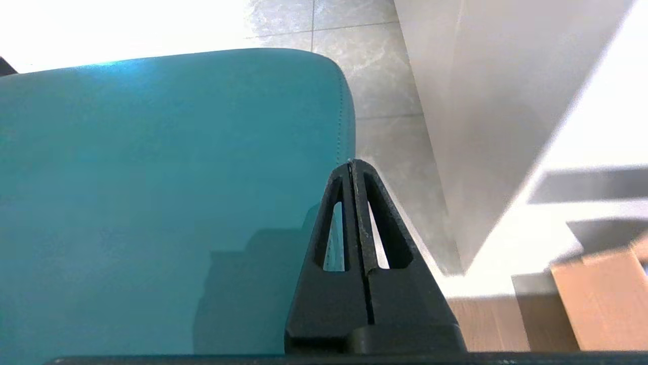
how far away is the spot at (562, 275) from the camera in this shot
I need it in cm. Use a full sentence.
The spot at (562, 275) has a depth from the camera of 63.2cm.
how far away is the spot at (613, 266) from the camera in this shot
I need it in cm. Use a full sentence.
The spot at (613, 266) has a depth from the camera of 56.2cm.
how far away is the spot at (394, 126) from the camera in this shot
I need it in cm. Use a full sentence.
The spot at (394, 126) has a depth from the camera of 103.0cm.
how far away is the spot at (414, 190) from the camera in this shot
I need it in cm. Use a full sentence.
The spot at (414, 190) has a depth from the camera of 88.3cm.
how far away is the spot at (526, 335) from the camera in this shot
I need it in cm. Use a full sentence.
The spot at (526, 335) has a depth from the camera of 65.2cm.
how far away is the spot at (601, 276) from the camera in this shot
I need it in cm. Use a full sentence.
The spot at (601, 276) has a depth from the camera of 56.9cm.
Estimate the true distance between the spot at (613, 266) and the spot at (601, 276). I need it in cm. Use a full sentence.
Measured point to point, the spot at (613, 266) and the spot at (601, 276) are 2.6cm apart.
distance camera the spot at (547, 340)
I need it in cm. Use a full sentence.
The picture puts the spot at (547, 340) at a depth of 64.0cm.
